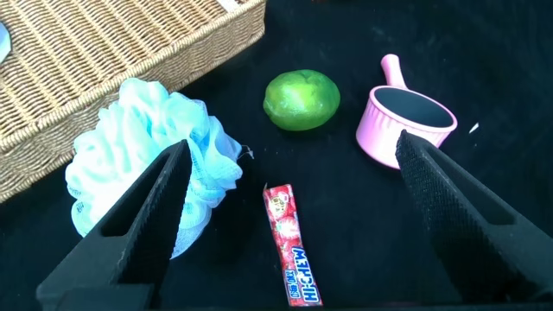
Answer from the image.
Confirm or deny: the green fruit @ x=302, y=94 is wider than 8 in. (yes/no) No.
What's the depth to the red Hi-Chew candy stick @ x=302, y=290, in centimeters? It's roughly 25.3 cm from the lens.
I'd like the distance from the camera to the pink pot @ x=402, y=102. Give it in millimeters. 307 mm from the camera.
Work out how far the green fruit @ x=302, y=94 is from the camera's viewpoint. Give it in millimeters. About 274 mm.
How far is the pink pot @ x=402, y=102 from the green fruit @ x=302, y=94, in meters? Estimated: 0.118 m.
